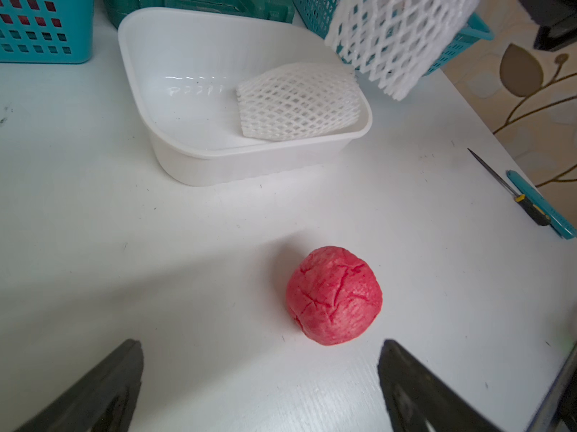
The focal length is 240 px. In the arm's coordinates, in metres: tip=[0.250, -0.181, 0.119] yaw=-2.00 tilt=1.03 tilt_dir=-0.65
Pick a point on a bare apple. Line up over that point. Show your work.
Bare apple: pixel (333, 295)
Going straight down, the gripper lands at: (212, 356)
Offset right in the image ≈ 0.071 m
Offset up in the image ≈ 0.036 m
Image right, in the arm's axes = (cos(yaw), sin(yaw)) = (cos(-2.00), sin(-2.00)) = (-0.416, -0.909)
Image up, in the arm's axes = (-sin(yaw), cos(yaw)) = (0.909, -0.416)
Move = offset right * image right + offset up * image up = 0.071 * (-0.416, -0.909) + 0.036 * (0.909, -0.416) = (0.003, -0.080) m
Goal = tip + move = (0.250, -0.181) + (0.003, -0.080) = (0.253, -0.261) m
Length of the move = sqrt(0.003^2 + (-0.080)^2) = 0.080 m
Lined up before moving (within 0.02 m)? 0.080 >= 0.02, so no
